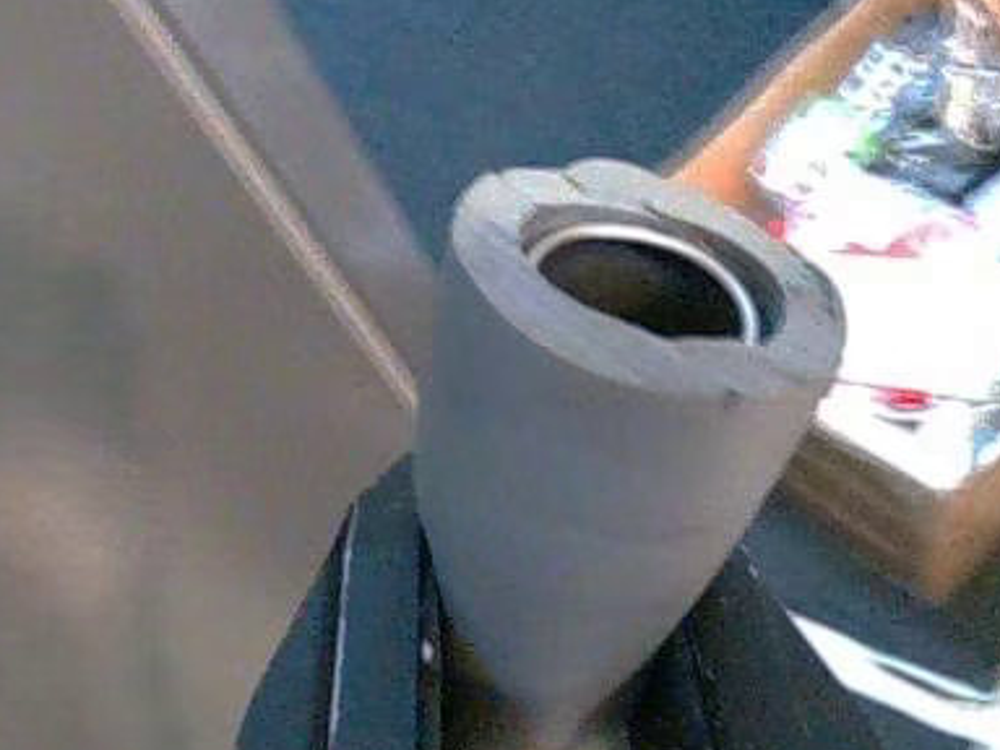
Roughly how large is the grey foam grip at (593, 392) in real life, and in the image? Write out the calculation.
True size ≈ 3.9 cm
Opposite edges: (462, 656), (694, 192)
Apparent size = √((694 − 462)² + (656 − 192)²) = 519 px
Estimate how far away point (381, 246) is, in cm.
59.1
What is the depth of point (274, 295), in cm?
54.1
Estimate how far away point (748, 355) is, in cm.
6.3
